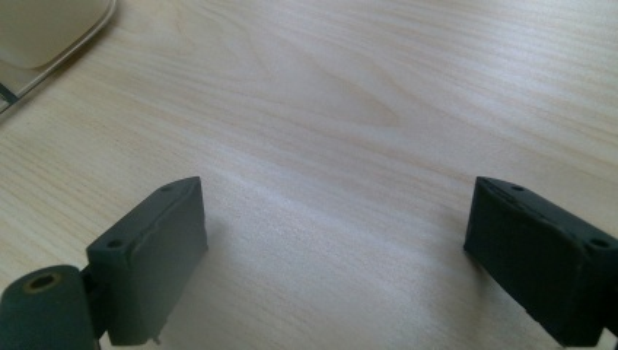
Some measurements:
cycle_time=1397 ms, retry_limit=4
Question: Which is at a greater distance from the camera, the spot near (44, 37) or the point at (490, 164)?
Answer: The spot near (44, 37), it's more distant.

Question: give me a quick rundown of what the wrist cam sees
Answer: The view is mostly a light wood-grain surface, with dark gripper fingers at the lower left and lower right. A pale, cream-coloured object with a rounded edge is partly visible in the top left corner. The area between the fingers is clear.

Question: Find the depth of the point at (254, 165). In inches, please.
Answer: I'd say 5.1 inches.

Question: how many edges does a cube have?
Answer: A cube has 12 edges.

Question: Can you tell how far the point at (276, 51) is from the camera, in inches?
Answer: That's 6.2 inches.

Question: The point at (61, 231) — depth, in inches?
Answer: Depth: 4.7 inches.

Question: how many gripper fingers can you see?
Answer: Two gripper fingers are visible, one on each side.

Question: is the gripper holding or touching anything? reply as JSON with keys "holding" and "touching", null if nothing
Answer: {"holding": null, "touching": null}

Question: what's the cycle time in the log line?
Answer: The cycle time is 1397 ms.

